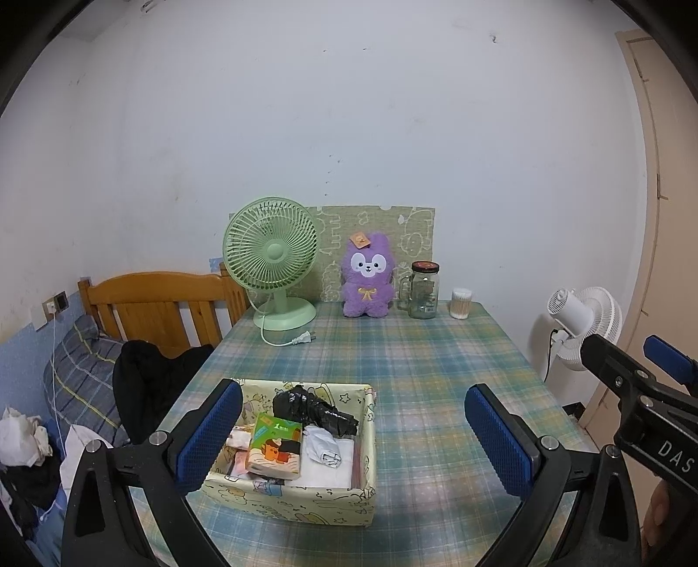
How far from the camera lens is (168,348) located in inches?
34.28

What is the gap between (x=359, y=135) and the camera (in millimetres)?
608

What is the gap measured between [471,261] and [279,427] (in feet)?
2.284

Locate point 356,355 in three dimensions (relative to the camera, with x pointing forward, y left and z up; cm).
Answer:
(54.9, -1.0, -10.5)

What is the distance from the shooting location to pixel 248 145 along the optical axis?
61.4cm

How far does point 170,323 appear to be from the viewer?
32.55 inches

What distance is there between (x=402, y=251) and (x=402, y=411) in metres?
0.472

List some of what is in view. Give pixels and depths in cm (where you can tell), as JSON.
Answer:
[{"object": "glass jar", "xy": [423, 290]}, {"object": "yellow patterned storage box", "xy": [305, 501], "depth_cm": 19.4}, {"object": "purple plush toy", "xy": [366, 274], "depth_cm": 67.1}, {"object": "green tissue pack", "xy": [275, 447], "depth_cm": 24.5}, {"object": "cotton swab tub", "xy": [462, 303], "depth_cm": 66.4}, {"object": "green desk fan", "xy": [272, 266], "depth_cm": 54.2}]

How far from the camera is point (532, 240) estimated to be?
2.299 feet

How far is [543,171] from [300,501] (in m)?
0.976

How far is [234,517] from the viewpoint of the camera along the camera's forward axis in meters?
0.221

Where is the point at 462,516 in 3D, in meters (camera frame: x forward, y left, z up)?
(0.222, -0.130, -0.248)

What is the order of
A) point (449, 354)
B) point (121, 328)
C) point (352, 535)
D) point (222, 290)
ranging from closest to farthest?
point (352, 535), point (449, 354), point (222, 290), point (121, 328)

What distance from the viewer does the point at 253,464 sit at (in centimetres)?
22.0

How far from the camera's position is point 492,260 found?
735 mm

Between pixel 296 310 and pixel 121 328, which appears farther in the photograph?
pixel 121 328

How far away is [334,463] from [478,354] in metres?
0.407

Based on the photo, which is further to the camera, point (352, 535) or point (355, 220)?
point (355, 220)
